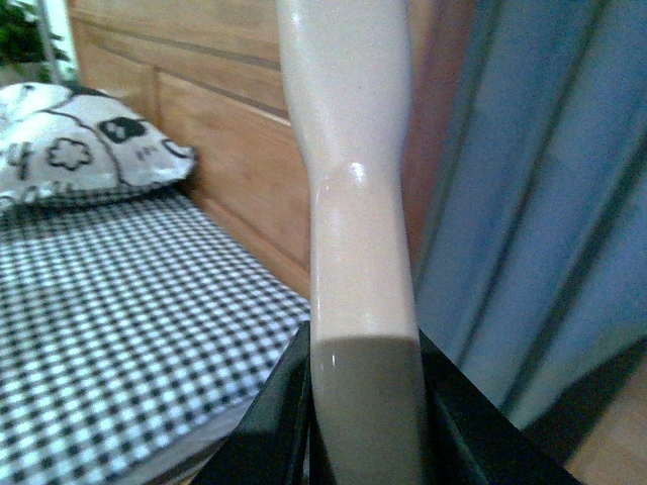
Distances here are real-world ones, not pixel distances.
- What's the length of the vector from the spot at 273,177 to the spot at 137,86? A rough figure will do. Reply in plain English.
- Best guess: 20 inches.
- what is distance of the spot at 137,86 to the camera
A rough figure will do. Reply in plain English.
- 36 inches, roughly.
- The spot at 273,177 vs the spot at 360,223: how much deeper into the scene is the first? A rough figure will do. Reply in plain English.
- Approximately 22 inches.
